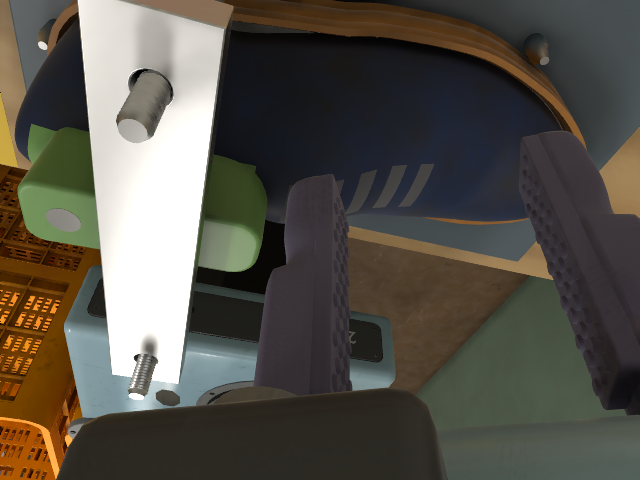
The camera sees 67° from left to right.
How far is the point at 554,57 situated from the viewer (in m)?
0.238

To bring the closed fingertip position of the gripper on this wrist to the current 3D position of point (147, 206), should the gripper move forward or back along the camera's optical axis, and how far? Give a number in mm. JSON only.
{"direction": "forward", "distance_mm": 20}

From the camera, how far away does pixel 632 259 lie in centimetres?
7.6

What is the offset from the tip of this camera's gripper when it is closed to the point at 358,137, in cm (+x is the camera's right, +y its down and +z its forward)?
(0.9, -2.9, 6.6)

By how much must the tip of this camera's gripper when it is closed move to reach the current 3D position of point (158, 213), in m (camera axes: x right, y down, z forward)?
(-0.053, 0.003, 0.022)

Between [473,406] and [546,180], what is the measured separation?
1912 millimetres

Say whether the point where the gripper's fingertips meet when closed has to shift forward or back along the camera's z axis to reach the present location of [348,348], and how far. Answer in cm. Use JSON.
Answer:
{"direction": "back", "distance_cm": 2.4}

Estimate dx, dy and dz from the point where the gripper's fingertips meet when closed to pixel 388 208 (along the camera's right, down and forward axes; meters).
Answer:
(0.026, -0.004, 0.103)

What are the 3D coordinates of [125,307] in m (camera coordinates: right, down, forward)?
(-0.071, 0.025, 0.177)

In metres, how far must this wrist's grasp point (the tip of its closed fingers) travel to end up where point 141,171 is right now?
0.055

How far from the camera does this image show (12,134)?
0.975 feet

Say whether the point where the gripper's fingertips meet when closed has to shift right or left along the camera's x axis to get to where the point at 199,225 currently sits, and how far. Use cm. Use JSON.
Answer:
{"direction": "left", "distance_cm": 4.2}

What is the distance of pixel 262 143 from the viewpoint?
180 mm

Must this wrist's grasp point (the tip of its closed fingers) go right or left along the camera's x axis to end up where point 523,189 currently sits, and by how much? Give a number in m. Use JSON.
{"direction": "right", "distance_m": 0.040}

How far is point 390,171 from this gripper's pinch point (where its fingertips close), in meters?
0.085

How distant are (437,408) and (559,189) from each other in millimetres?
2173

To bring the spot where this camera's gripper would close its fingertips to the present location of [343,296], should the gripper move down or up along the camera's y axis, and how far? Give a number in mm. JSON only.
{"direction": "down", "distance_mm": 22}

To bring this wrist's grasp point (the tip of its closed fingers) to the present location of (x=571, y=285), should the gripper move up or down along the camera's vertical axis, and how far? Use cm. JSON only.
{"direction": "down", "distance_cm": 1.9}

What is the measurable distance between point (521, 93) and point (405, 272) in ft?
4.751

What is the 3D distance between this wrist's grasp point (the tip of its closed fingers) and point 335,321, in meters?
0.039
